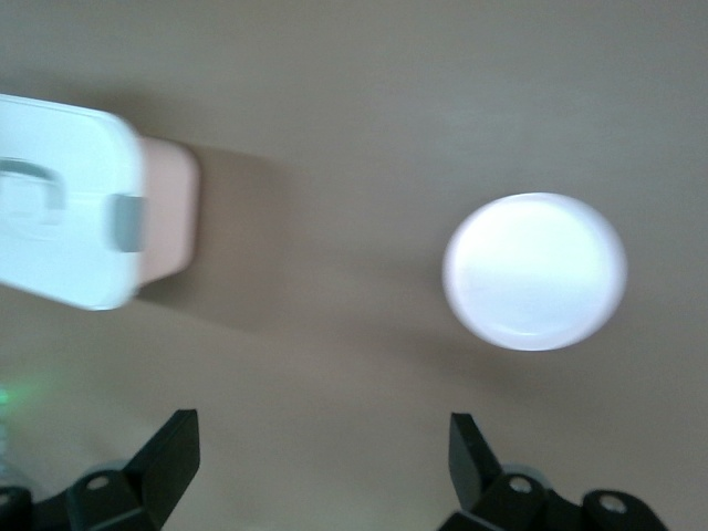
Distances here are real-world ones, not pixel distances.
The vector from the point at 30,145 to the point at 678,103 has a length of 738 mm.
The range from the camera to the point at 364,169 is 553 mm.
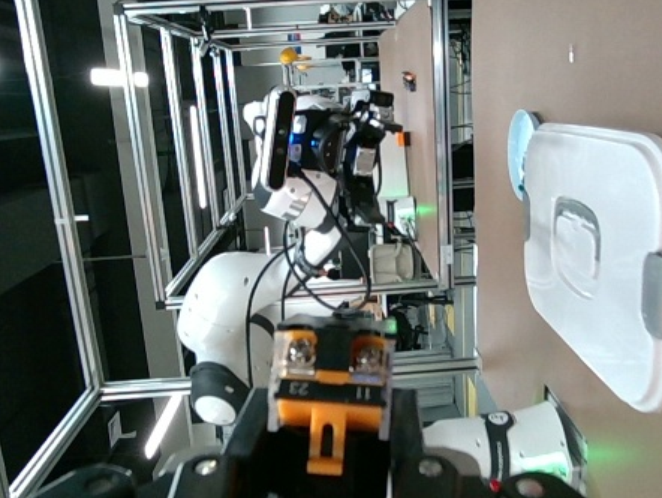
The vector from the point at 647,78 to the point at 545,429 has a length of 660 mm.
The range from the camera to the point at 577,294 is 583 mm.
